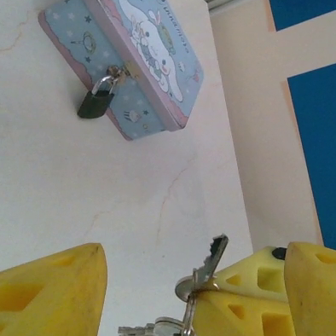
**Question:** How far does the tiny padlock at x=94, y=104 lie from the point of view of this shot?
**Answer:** 0.333 meters

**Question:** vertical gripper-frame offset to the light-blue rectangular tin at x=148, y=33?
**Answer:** Up 0.016 meters

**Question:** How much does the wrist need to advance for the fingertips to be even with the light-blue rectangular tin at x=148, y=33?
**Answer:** 0.293 meters

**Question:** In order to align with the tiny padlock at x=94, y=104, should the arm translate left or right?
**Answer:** Left

